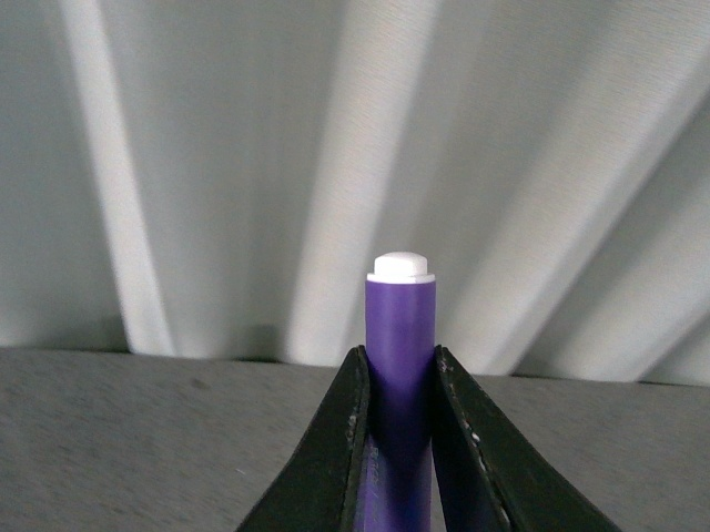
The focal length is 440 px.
Estimate how far pixel column 537, row 419 lies from pixel column 656, row 118 in the physical scene.
[1] 0.280 m
[2] 0.130 m
1
Tell me how far into the scene pixel column 99, row 428 sits, measured from the camera.
[1] 0.333 m
[2] 0.234 m
1
So how far away from us is pixel column 403, row 274 in this picture?
[1] 0.155 m
[2] 0.090 m
2
Does the gap between the lens and pixel column 293, row 387 exceed 1 m?
[1] No
[2] Yes
1
Please tell me the depth of pixel column 466, row 456 as seen from the camera.
[1] 0.045 m
[2] 0.030 m
[3] 0.103 m
[4] 0.068 m
4
